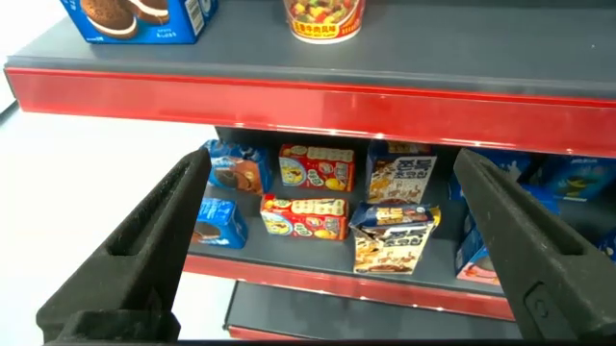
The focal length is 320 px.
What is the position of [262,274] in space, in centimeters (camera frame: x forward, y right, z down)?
(57.5, -8.4, 18.0)

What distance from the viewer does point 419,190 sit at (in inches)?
22.30

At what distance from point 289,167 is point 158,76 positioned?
1.241ft

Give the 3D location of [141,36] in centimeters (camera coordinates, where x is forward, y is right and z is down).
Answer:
(27.0, -14.4, -12.1)

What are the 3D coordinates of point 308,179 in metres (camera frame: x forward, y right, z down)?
(0.628, 0.001, 0.006)

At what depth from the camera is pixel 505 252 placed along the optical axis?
94mm

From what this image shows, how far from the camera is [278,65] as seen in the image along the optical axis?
239 mm

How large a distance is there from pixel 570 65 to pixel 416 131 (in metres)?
0.116

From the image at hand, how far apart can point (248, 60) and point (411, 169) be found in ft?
1.180

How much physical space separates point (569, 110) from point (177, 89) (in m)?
0.284

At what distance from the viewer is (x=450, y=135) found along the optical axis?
0.232 metres

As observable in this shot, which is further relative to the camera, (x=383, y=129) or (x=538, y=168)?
(x=538, y=168)

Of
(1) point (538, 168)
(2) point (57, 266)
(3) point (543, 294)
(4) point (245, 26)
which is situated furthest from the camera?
(2) point (57, 266)

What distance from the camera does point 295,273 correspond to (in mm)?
554

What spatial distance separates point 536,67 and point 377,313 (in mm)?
747

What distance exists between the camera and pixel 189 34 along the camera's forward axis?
0.265 m

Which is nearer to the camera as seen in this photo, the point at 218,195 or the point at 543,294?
the point at 543,294

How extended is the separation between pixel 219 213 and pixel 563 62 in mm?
462

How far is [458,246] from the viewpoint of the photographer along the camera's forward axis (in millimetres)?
555

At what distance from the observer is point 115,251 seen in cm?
8.0

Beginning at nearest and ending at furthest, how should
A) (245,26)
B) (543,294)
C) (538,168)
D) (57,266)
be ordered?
1. (543,294)
2. (245,26)
3. (538,168)
4. (57,266)

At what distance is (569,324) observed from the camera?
0.070 metres

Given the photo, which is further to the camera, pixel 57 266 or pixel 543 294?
pixel 57 266
